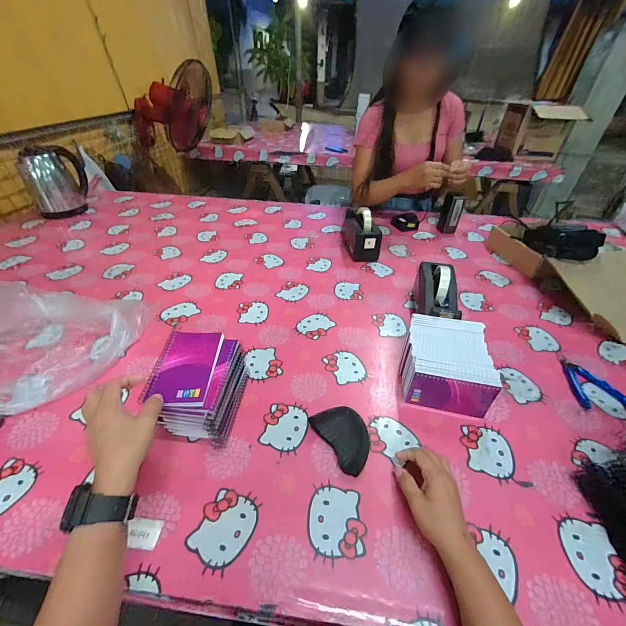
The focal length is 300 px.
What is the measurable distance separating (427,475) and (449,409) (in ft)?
0.519

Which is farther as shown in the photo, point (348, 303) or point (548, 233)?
point (548, 233)

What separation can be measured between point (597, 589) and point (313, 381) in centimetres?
43.6

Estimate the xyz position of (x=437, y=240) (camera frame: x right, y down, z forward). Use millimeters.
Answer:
(421, -244, 1017)

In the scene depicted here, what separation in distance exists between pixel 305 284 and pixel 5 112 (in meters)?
1.298

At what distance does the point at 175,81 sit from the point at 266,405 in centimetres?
174.9

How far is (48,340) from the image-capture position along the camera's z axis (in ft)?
2.047

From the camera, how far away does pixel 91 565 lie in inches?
10.68

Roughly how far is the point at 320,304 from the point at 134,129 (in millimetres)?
1632

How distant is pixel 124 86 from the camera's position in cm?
158.5

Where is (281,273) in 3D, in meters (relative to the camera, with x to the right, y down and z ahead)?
(-0.088, -0.112, 0.840)

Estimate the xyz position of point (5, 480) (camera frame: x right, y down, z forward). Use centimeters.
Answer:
(-43.4, 23.7, 42.1)

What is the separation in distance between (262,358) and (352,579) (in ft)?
1.195

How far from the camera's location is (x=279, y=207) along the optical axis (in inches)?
47.94

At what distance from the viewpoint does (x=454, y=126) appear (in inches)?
42.66

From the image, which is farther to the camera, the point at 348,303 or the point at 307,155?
the point at 307,155

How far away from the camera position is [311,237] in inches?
39.96

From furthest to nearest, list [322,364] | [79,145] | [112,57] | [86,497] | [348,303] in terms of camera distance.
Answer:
[112,57] → [79,145] → [348,303] → [322,364] → [86,497]

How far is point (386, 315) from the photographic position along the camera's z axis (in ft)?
2.316

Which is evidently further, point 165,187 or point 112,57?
point 165,187

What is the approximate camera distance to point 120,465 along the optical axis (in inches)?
12.17

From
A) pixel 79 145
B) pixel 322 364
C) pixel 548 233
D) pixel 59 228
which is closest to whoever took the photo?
pixel 322 364

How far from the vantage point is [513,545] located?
37.2 centimetres
